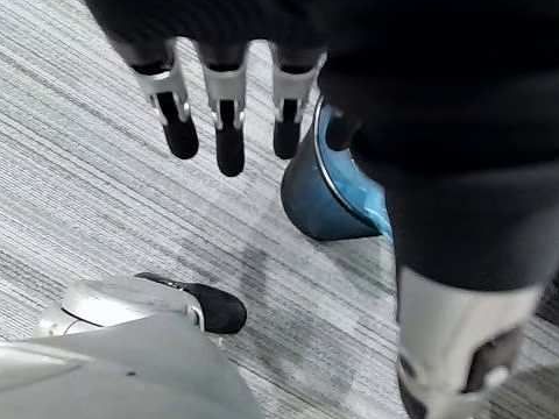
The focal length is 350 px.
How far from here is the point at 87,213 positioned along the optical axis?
512mm

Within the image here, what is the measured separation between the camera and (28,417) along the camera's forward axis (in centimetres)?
8.4

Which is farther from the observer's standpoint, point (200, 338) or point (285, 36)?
point (200, 338)

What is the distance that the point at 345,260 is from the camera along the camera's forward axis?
0.589 m

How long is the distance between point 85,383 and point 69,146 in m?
0.513

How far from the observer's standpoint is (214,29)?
0.245 feet

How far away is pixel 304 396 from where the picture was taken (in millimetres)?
531

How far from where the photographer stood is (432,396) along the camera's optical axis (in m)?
0.080

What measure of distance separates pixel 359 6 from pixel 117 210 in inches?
21.31

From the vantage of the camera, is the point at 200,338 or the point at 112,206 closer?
the point at 200,338

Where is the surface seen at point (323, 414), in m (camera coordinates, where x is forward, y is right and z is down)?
(0.532, 0.068, 0.321)

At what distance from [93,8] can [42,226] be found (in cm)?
52.3

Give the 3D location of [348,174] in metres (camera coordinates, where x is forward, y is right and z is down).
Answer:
(0.357, 0.070, -0.035)

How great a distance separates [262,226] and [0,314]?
394mm

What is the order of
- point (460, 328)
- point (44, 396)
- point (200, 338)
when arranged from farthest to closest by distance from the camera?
point (200, 338)
point (44, 396)
point (460, 328)

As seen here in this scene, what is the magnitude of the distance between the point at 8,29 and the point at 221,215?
17.19 inches

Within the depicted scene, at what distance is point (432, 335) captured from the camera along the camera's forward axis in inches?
2.76

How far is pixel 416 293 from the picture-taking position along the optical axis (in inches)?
2.64

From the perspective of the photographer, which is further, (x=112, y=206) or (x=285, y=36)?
(x=112, y=206)

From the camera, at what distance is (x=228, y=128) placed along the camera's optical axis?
158 millimetres

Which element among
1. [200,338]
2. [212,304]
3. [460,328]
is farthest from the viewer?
[212,304]

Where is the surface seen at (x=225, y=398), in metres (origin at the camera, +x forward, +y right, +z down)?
(0.135, -0.022, 0.076)

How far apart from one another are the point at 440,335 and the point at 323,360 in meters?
0.527
